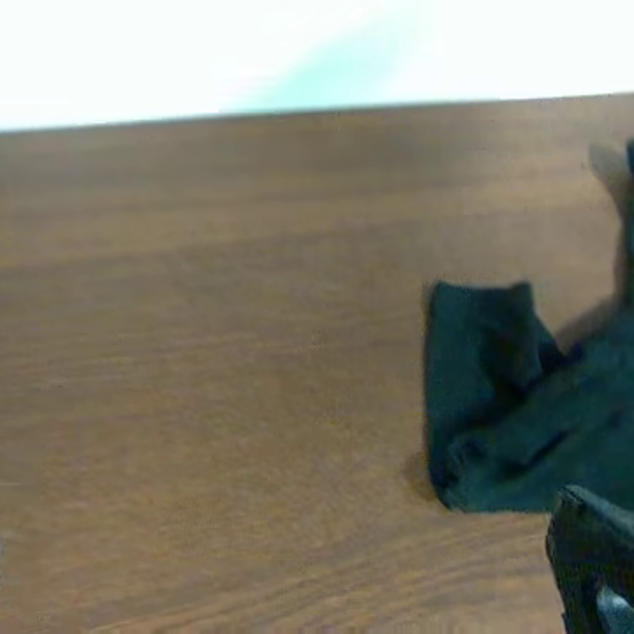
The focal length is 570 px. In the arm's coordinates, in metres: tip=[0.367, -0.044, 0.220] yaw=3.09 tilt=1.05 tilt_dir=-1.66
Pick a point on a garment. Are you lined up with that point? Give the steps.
Garment: pixel (627, 388)
Where the gripper would land if it went straight down: below the picture
Offset right in the picture ≈ 0.245 m
Offset up in the picture ≈ 0.146 m
Picture right, in the arm's axes = (cos(yaw), sin(yaw)) = (cos(3.09), sin(3.09)) = (-0.999, 0.052)
Picture up, in the arm's axes = (-sin(yaw), cos(yaw)) = (-0.052, -0.999)
Move = offset right × picture right + offset up × picture up = 0.245 × (-0.999, 0.052) + 0.146 × (-0.052, -0.999) = (-0.252, -0.133) m
Target = tip + move = (0.367, -0.044) + (-0.252, -0.133) = (0.115, -0.177) m
Length of the move = √((-0.252)² + (-0.133)²) = 0.285 m
Lined up (within 0.02 m)? 0.285 ≥ 0.02, so no
